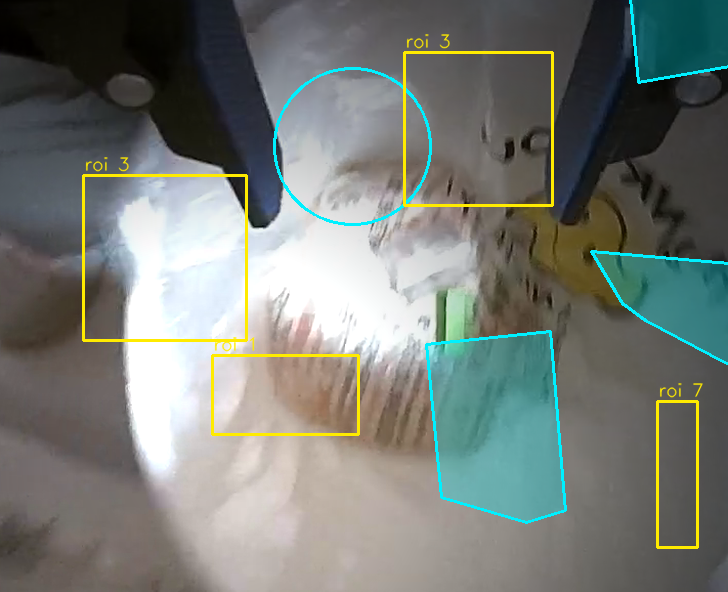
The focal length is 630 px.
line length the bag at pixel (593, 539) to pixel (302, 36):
232 mm
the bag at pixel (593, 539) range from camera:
248 mm
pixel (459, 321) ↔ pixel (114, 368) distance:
253 mm
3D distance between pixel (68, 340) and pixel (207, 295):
292 mm
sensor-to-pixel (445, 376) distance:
415 mm
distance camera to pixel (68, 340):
435 mm
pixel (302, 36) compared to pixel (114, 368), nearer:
pixel (302, 36)
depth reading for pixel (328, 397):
416 mm
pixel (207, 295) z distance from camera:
201 mm
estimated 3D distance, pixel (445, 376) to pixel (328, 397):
80 mm
